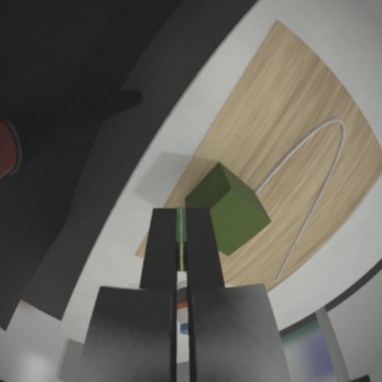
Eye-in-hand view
1. Which is farther out, point (229, 157) or the cube at pixel (229, 208)?
point (229, 157)
2. depth of point (46, 243)
Measure in inches. Just the number.
36.5
3. Depth-wise, which is further back, point (15, 87) or point (219, 59)?
point (15, 87)
4. depth of point (137, 126)
Measure in inches. Just the number.
37.8
5. Tell me how far into the scene point (40, 271) sits, measured from the camera. Measure in inches. Just the number.
66.2
